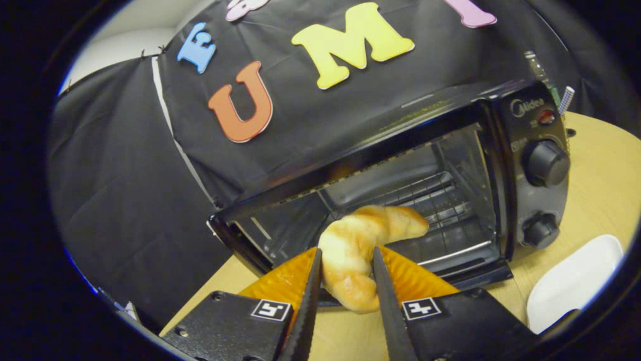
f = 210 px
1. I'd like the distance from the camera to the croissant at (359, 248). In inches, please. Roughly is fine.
about 5 in
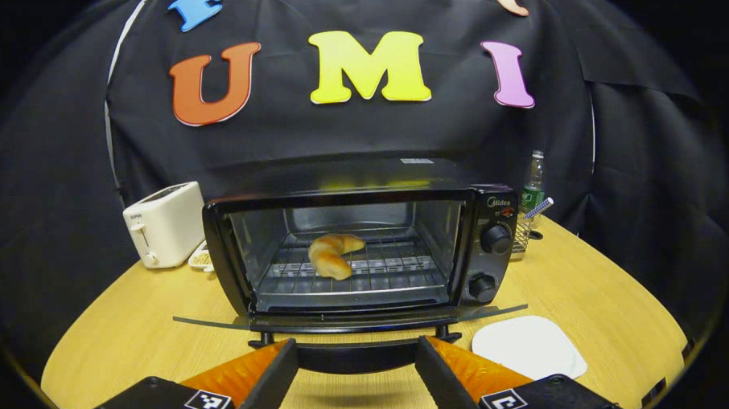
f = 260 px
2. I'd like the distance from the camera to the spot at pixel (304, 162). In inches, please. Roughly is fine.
about 25 in
